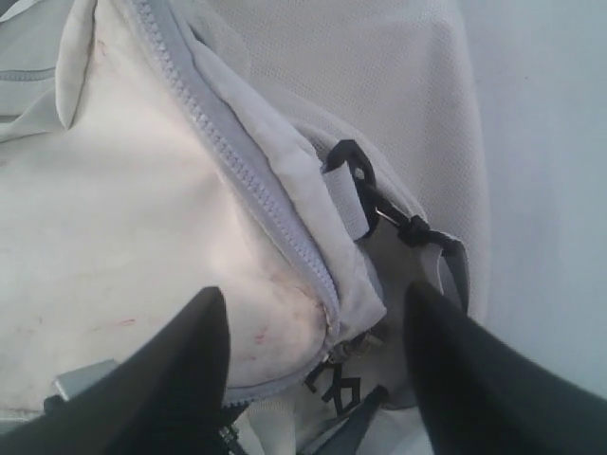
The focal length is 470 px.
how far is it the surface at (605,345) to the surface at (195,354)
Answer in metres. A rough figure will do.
Approx. 0.25 metres
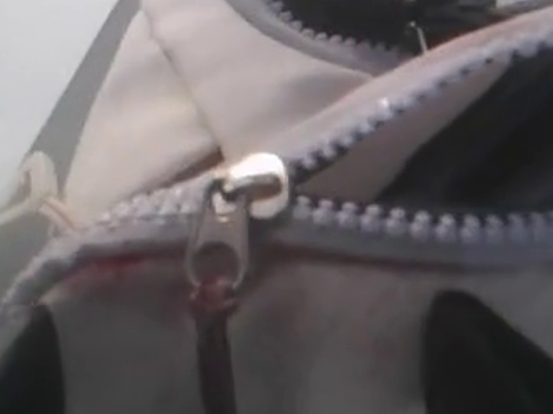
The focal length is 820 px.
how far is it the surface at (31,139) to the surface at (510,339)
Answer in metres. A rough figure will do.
Approx. 0.22 metres
